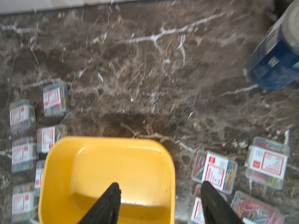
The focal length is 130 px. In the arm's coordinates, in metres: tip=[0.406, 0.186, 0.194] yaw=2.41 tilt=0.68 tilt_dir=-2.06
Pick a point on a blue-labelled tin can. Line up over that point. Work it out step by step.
Blue-labelled tin can: at (292, 57)
Going straight down, the gripper lands at: (178, 159)
Error right in the picture ≈ 0.158 m
Error up in the picture ≈ 0.134 m
Picture right, in the arm's axes = (cos(yaw), sin(yaw)) = (cos(2.41), sin(2.41)) = (-0.744, 0.668)
Picture up, in the arm's axes = (-sin(yaw), cos(yaw)) = (-0.668, -0.744)
Move = error right · picture right + error up · picture up = 0.158 · (-0.744, 0.668) + 0.134 · (-0.668, -0.744) = (-0.207, 0.006) m
Target = tip + move = (0.406, 0.186) + (-0.207, 0.006) = (0.199, 0.192) m
Distance to move = √((-0.207)² + 0.006²) = 0.207 m
Lined up before moving (within 0.02 m)? 0.207 ≥ 0.02, so no
